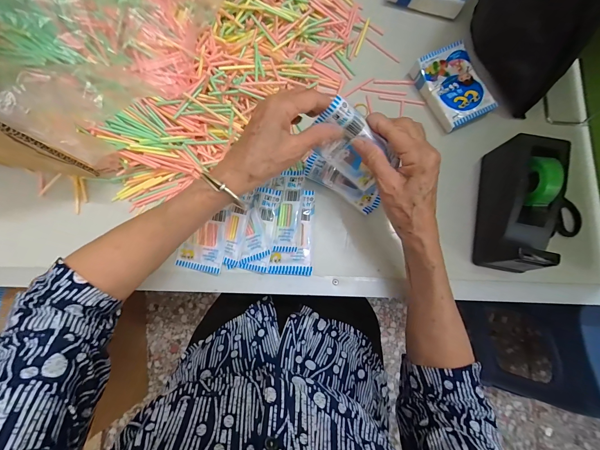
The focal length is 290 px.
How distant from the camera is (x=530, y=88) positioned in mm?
373

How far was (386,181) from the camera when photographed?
0.915ft

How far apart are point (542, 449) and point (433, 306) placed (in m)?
1.117

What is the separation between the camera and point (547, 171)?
1.014ft

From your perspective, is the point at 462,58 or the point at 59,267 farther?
the point at 462,58

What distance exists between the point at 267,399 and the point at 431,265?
0.204m

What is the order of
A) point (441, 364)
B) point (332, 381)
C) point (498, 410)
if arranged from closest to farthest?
point (441, 364)
point (332, 381)
point (498, 410)

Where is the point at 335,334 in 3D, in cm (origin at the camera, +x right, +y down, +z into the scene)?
(5.1, 16.0, 41.6)

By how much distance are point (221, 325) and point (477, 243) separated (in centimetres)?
37.1

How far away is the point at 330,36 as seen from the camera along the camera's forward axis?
42.5cm

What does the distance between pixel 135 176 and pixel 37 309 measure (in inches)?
7.85

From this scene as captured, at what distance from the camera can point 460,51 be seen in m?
0.397

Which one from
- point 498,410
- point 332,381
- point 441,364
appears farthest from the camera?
point 498,410

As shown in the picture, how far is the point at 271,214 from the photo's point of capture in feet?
1.202

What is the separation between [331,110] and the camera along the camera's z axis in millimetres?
277

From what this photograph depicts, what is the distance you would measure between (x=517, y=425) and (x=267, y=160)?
4.100ft

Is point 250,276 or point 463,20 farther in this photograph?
point 463,20

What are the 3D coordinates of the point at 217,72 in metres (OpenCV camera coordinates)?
(-0.109, -0.200, 0.378)

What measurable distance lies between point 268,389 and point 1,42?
46.3 cm

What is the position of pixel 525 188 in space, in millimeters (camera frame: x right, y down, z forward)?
(251, -40, 326)

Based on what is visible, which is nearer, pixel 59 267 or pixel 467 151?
pixel 59 267

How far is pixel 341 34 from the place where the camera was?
42.5 centimetres

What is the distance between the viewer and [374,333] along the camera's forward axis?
46.6 cm
